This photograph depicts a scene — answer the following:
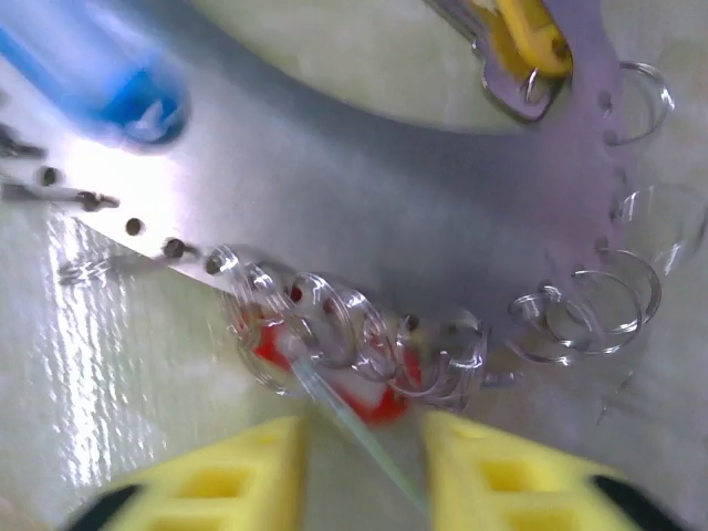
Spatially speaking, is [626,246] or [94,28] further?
[626,246]

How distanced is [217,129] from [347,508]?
10.1 cm

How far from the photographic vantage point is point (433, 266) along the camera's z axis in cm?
10.4

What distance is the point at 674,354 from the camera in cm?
12.7

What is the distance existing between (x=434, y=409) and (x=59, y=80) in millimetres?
116

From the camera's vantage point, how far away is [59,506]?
102 mm

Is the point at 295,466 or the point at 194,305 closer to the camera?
the point at 295,466

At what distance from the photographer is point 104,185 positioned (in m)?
0.092

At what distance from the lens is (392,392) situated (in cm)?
10.6

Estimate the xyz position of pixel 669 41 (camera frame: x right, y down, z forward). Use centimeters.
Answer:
(8.6, -6.2, 11.8)

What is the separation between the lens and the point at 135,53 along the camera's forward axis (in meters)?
0.089

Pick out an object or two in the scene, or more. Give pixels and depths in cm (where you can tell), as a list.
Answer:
- red key [374,401]: 10.6 cm
- blue key [127,94]: 8.8 cm
- yellow key [520,28]: 10.8 cm
- keyring [315,292]

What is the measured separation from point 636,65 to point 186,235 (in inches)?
4.96

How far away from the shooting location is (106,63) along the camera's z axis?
0.288 ft

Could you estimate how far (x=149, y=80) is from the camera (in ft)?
0.291

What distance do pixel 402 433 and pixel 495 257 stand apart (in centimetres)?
5.2

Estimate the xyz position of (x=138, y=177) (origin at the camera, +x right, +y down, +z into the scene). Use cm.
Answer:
(-4.7, -1.9, 9.3)
